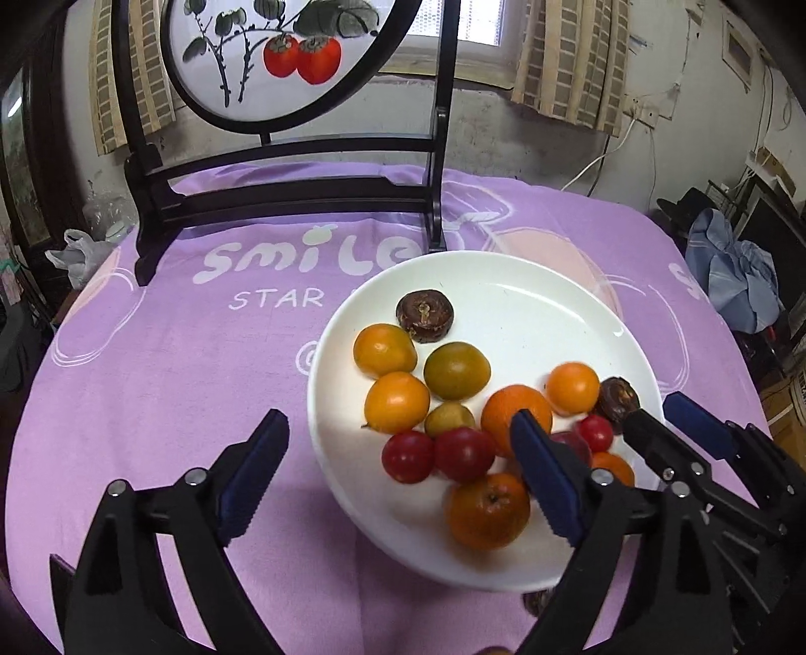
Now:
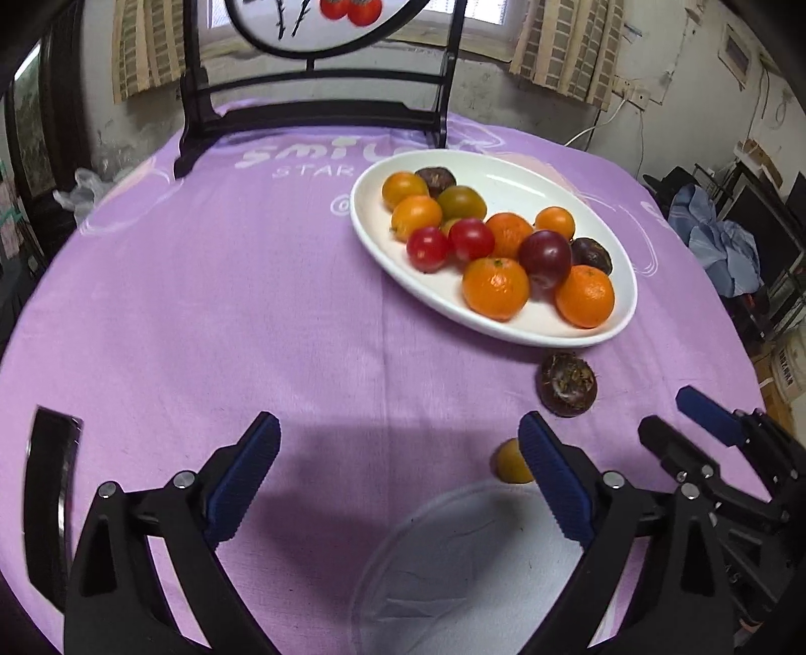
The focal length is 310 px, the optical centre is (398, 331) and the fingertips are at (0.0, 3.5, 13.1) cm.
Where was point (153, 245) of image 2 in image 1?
[114, 404]
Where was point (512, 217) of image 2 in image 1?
[519, 391]
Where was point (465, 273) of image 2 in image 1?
[455, 497]
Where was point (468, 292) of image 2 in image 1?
[456, 528]
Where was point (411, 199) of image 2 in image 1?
[389, 380]
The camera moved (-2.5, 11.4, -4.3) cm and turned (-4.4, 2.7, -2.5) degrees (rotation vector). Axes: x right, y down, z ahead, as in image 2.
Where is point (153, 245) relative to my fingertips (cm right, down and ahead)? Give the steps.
In image 1: (114, 404)
Lens distortion: too large to triangulate
Depth ≈ 21.0 cm
Right of the camera ≈ -22.4 cm
Down from the camera ≈ -7.8 cm
From the fingertips = (right, down, depth) - fingertips = (-22.4, -7.8, 21.0) - (0.0, 3.5, 13.1) = (-22.4, -11.3, 7.9) cm
If I closed now, would that point be between the fingertips? no
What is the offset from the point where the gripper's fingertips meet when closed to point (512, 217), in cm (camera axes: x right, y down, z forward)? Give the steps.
In image 1: (519, 391)
Lens distortion: too large to triangulate
Depth ≈ 21.1 cm
Right of the camera ≈ 8.5 cm
Down from the camera ≈ -8.6 cm
From the fingertips = (right, down, depth) - fingertips = (8.5, -8.6, 21.1) - (0.0, 3.5, 13.1) = (8.5, -12.1, 8.0) cm
If I closed now, would that point be between the fingertips? no
